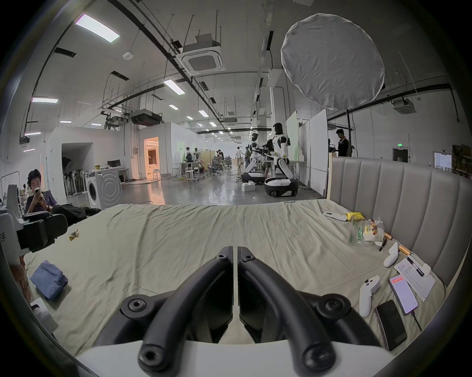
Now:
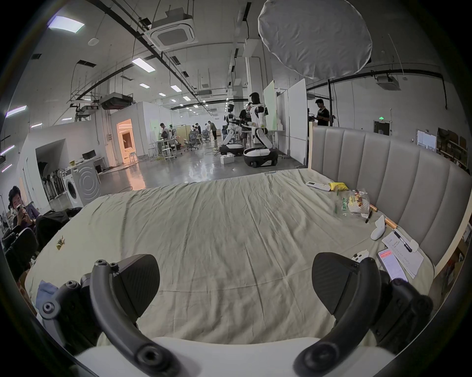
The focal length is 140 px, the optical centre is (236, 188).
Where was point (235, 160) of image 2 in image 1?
[256, 188]
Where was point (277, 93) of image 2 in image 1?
[299, 124]
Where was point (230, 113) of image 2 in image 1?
[254, 141]
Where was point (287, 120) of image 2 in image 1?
[309, 151]
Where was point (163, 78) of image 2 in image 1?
[191, 102]
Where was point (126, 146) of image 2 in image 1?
[151, 163]
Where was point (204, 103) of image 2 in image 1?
[229, 130]
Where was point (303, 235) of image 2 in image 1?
[317, 262]
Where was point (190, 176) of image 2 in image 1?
[210, 200]
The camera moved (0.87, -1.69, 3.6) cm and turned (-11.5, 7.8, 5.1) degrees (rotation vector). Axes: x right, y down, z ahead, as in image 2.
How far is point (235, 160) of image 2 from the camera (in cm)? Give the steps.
Same point in image 1: (256, 188)
Lens distortion: small
Corrected for the turn = (256, 188) rotated by (11.5, -7.8, -5.1) degrees = (236, 159)
Disparity in x = 236 − 235 = 1 px, too small to triangulate
Depth ≈ 356.6 cm
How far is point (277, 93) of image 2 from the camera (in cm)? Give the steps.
Same point in image 1: (299, 124)
Lens distortion: too large to triangulate
Depth ≈ 345.1 cm
